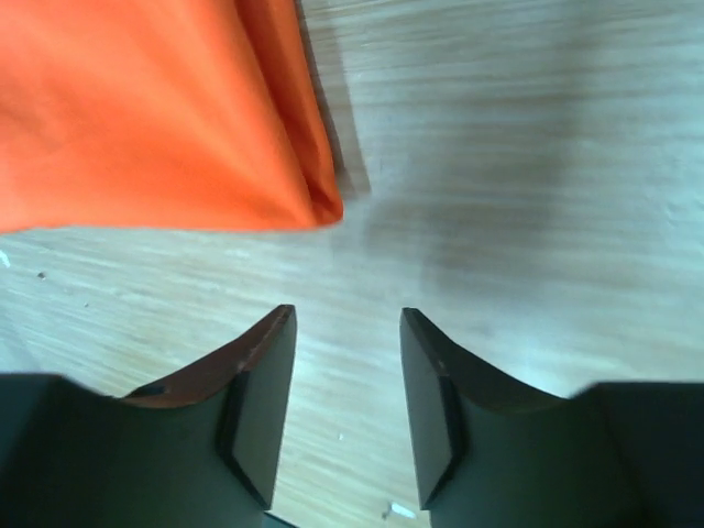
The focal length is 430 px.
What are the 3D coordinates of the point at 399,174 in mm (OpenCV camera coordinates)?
(15, -29, 138)

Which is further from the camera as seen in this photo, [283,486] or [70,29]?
[283,486]

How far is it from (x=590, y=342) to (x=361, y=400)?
0.112m

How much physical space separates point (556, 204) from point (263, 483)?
0.348 ft

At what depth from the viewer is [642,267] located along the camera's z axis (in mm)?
119

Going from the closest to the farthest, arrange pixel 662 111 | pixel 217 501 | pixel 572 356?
pixel 217 501
pixel 662 111
pixel 572 356

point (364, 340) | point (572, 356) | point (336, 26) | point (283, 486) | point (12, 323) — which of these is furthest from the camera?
point (12, 323)

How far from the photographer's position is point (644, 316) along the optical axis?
0.412 ft

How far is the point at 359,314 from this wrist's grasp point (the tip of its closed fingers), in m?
0.032

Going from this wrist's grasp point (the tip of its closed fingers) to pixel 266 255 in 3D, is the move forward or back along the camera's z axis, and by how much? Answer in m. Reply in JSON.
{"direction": "forward", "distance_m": 0.039}

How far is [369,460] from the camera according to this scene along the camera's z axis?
23.8cm

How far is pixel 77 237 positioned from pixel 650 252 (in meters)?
0.287

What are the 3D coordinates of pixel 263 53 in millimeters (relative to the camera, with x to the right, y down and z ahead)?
(-27, -62, 126)

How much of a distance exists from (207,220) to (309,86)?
2.37 inches

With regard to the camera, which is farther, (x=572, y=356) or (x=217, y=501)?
(x=572, y=356)

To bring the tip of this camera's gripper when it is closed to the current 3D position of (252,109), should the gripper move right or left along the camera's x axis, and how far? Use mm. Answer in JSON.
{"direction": "left", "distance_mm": 27}

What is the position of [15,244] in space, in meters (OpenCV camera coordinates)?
(-0.244, -0.014, 0.308)

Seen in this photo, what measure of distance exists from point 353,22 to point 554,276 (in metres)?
0.096

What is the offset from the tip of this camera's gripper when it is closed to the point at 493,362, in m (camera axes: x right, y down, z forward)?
(0.055, 0.019, 0.012)

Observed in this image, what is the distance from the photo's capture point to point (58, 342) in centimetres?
37.6

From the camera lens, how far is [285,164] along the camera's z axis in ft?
0.437

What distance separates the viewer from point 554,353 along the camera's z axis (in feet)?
0.481

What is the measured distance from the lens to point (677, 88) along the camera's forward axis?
0.096m

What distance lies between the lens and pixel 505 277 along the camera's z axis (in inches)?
5.52

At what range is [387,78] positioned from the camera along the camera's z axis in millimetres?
124

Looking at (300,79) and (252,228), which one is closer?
(300,79)

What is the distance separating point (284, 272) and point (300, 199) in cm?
5.8
